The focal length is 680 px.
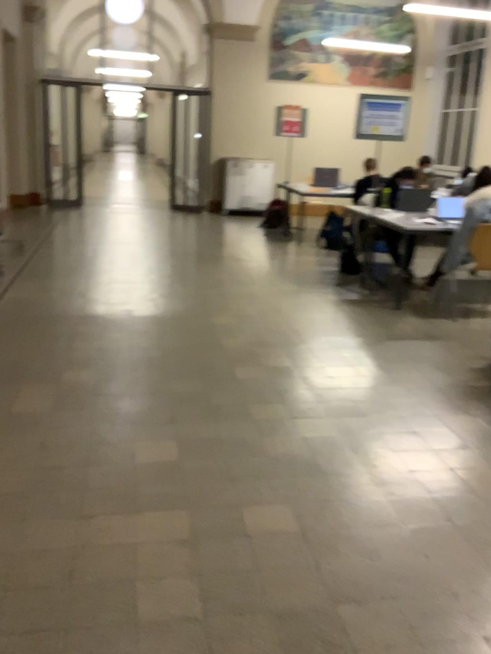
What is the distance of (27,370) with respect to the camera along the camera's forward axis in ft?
12.7

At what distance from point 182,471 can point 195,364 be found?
132 centimetres

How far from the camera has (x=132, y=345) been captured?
14.4ft

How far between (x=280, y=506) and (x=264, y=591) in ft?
1.68

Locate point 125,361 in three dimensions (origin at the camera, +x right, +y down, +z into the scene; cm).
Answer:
(-72, 21, 409)

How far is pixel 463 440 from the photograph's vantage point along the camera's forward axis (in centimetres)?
329

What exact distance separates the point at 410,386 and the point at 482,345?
1.14m

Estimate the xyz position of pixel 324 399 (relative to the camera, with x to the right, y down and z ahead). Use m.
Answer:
(0.44, 0.40, 3.72)

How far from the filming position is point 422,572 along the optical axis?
227 cm

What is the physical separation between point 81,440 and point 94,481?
379 mm

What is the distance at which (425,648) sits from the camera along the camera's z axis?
193 cm

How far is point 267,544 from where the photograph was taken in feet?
7.82

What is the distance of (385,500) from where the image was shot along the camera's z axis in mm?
2715

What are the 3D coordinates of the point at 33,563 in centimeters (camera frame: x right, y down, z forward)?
(-68, 76, 223)

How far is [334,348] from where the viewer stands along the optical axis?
15.0ft

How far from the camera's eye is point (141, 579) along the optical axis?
2169mm
